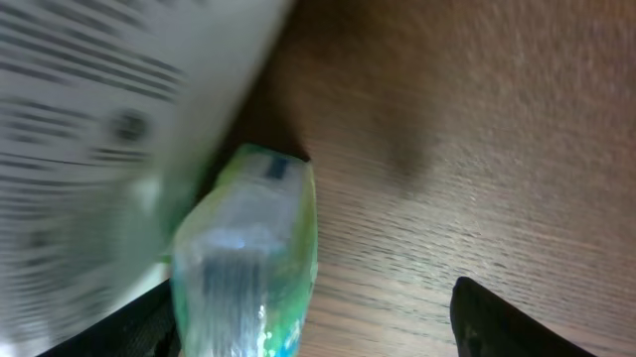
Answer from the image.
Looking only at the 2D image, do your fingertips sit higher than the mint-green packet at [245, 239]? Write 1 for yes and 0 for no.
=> 0
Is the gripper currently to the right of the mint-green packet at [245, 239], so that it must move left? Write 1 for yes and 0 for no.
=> 1
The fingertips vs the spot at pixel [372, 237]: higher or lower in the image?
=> lower
